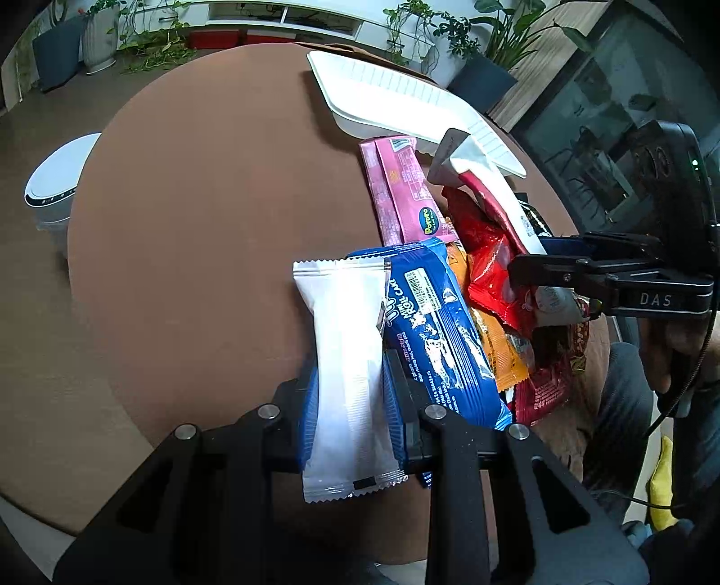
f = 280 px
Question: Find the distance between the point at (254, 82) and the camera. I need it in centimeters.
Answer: 25.5 cm.

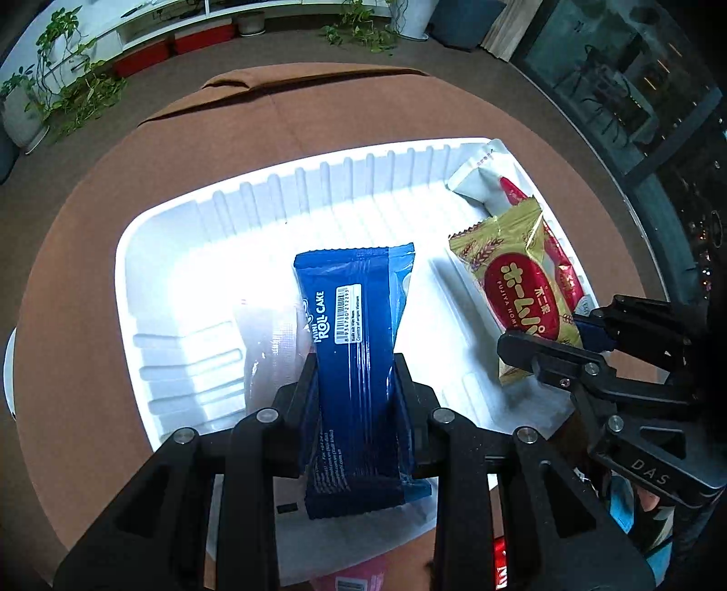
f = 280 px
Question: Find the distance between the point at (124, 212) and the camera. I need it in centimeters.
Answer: 19.9 cm.

